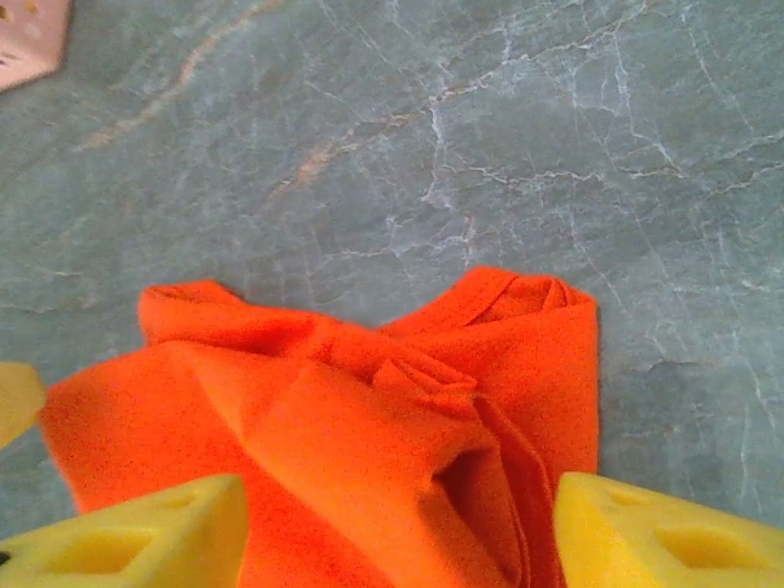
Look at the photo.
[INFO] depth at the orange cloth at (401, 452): 12.3 cm
